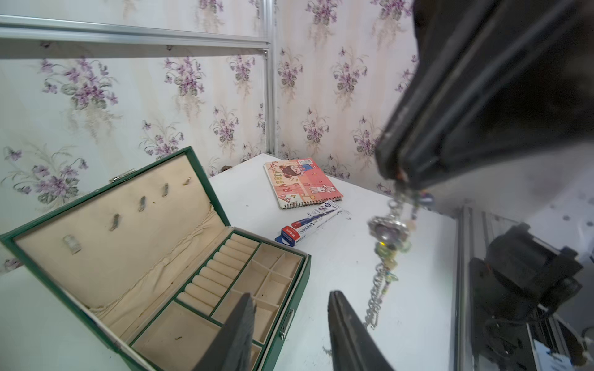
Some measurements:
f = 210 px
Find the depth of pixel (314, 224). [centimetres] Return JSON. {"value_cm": 51.0}
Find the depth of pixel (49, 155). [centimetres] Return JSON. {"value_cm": 43.2}
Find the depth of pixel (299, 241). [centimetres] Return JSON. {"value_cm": 47.8}
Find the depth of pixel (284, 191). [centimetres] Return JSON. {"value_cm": 63.8}
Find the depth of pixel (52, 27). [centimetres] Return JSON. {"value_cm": 37.3}
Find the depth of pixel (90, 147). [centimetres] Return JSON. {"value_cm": 48.0}
